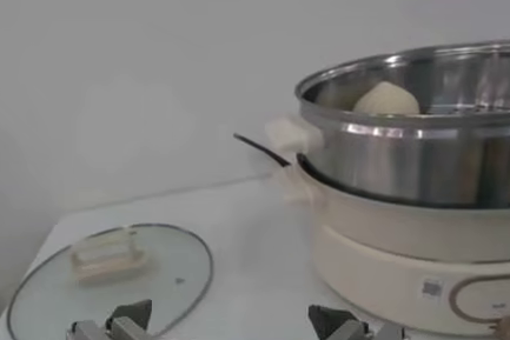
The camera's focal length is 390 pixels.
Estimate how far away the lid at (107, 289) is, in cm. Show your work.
Actual span ≈ 27.5 cm
Edge pixels: (7, 317), (212, 261)
Span in pixels = √((212 − 7)² + (317 − 261)²) = 213 px
Distance from the camera = focal length × actual span / span in pixels = 390 × 27.5 / 213 = 50.4 cm
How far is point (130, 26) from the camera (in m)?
0.605
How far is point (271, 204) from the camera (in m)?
0.648
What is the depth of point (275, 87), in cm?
66.2
